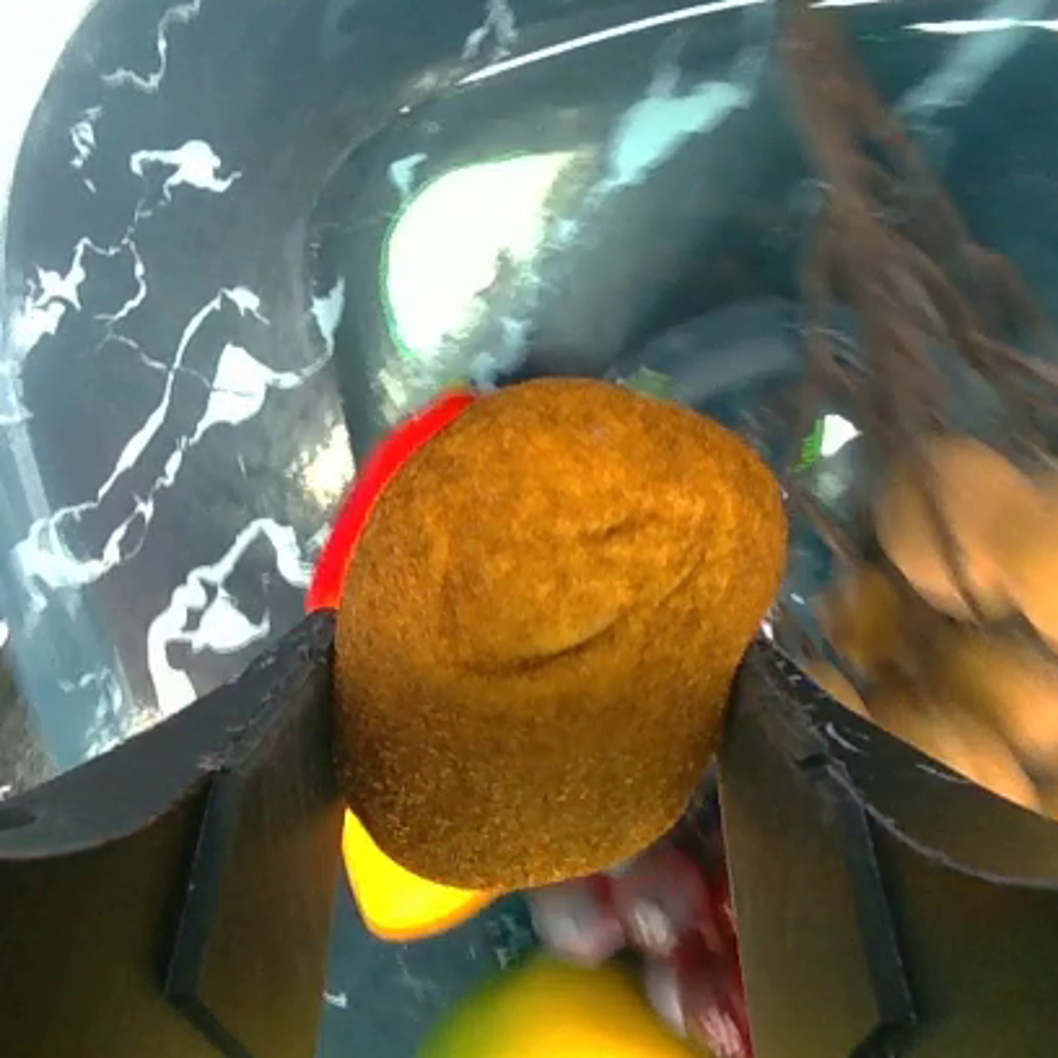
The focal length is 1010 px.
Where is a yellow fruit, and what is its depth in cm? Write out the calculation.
Pixel: (561, 1046)
Endpoints: (426, 1041), (683, 1041)
Apparent size = 683 - 426 = 257 px
Actual size ≈ 5.9 cm
Distance = focal length · actual size / apparent size = 1010 · 5.9 / 257 = 23.2 cm
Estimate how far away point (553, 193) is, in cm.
20.1
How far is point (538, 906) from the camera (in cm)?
22.0
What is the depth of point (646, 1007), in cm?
21.8
